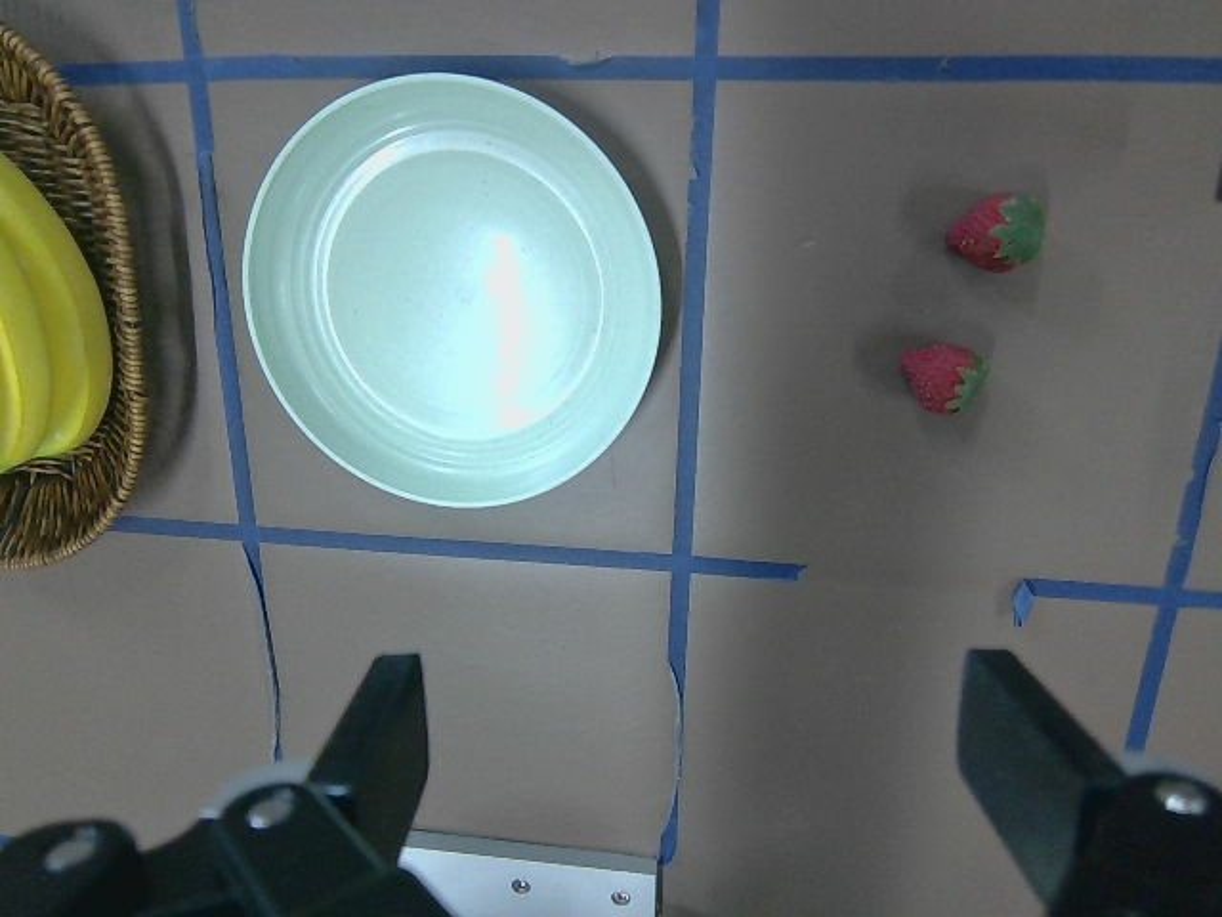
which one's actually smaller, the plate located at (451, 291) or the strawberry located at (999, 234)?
the strawberry

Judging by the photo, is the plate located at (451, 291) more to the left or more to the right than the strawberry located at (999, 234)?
left

